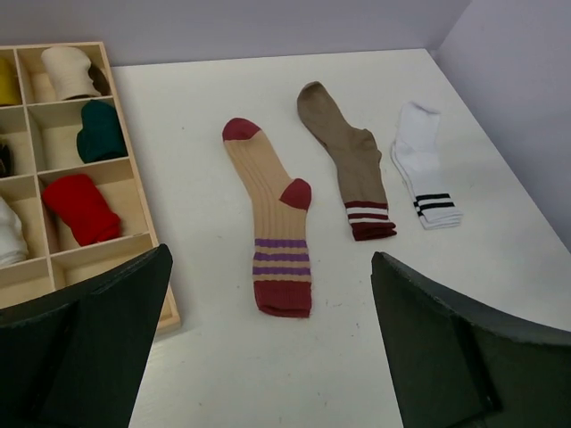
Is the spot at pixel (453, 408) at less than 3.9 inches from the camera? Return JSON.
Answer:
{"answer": true}
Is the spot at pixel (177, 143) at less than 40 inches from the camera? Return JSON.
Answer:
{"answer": true}
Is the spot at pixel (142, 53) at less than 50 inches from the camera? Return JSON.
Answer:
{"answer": true}
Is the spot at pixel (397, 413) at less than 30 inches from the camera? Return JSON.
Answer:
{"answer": true}
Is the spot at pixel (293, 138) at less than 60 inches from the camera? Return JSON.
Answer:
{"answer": true}
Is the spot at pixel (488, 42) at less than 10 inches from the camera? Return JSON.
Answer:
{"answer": false}
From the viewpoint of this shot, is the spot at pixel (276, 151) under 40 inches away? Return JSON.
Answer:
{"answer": true}
